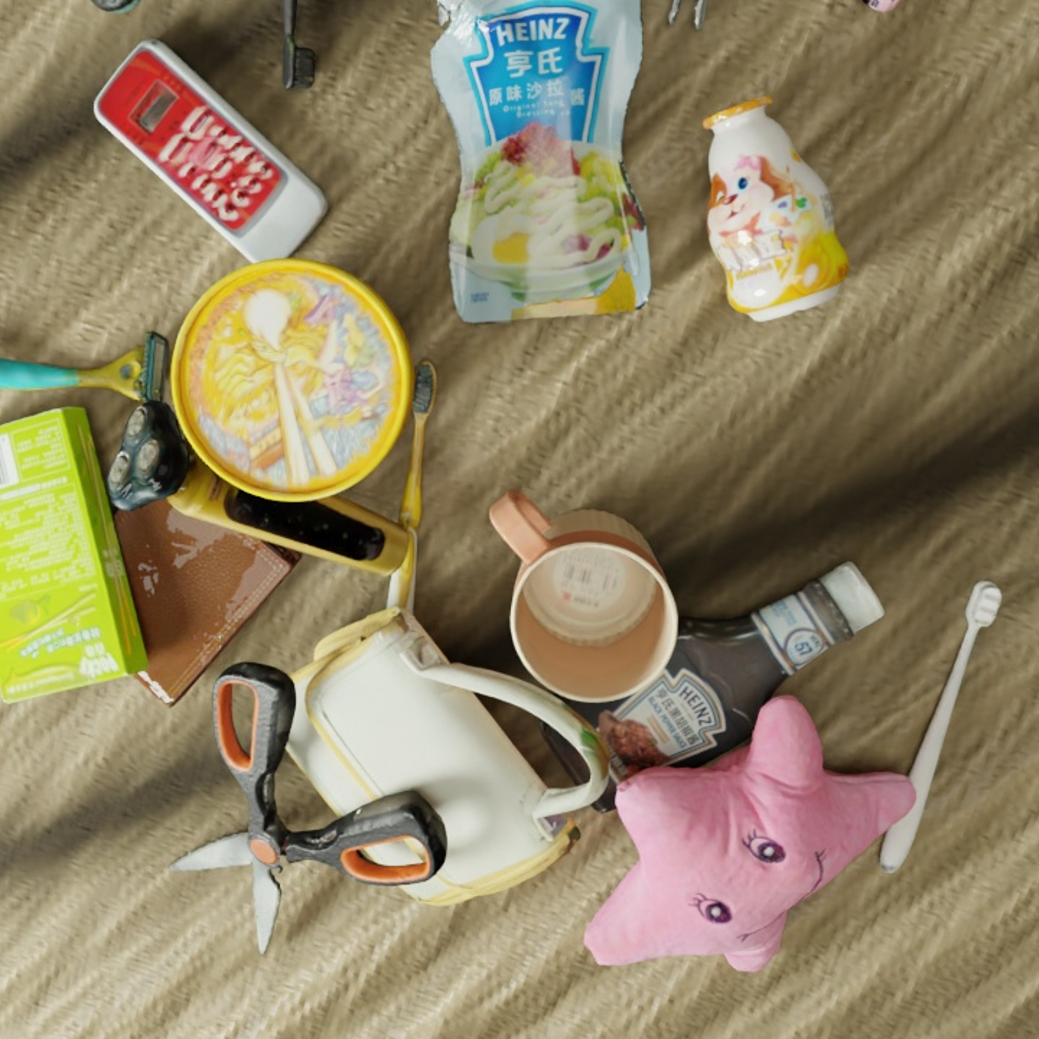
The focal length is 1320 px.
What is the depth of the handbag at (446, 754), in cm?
71.2
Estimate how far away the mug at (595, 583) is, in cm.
70.8
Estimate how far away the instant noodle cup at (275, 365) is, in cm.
69.6
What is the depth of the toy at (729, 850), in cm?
73.6
